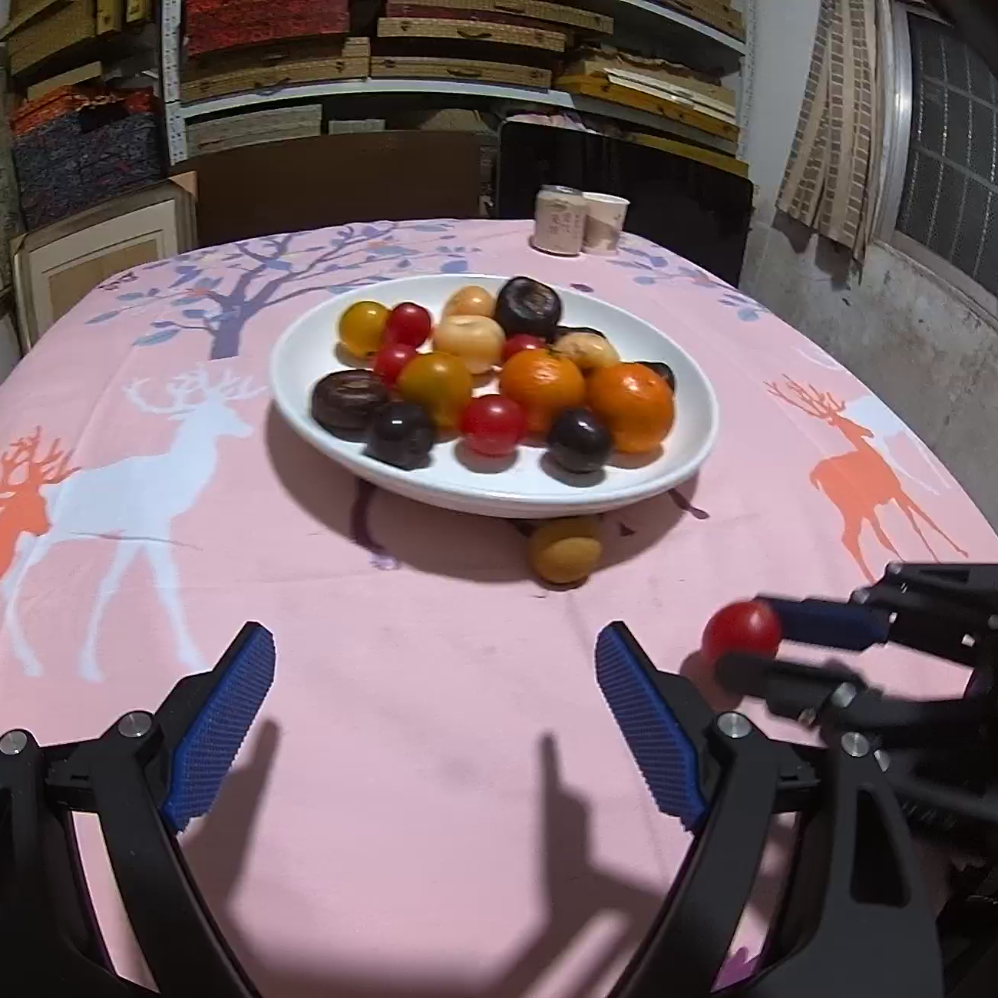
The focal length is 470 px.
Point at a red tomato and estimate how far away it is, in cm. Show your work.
Location: (494, 421)
Endpoints: (460, 425), (525, 425)
Size in pixels = 525 − 460 = 65 px
True size ≈ 3.0 cm
Depth = focal length × true size / size in pixels = 470 × 3.0 / 65 = 21.7 cm
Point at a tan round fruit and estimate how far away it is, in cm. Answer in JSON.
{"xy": [472, 338], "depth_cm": 25.8}
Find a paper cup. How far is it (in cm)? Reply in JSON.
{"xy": [604, 209], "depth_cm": 50.2}
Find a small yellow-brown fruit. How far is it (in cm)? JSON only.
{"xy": [566, 549], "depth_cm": 17.6}
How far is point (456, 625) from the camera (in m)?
0.173
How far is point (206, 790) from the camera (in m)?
0.069
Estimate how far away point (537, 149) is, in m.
1.027
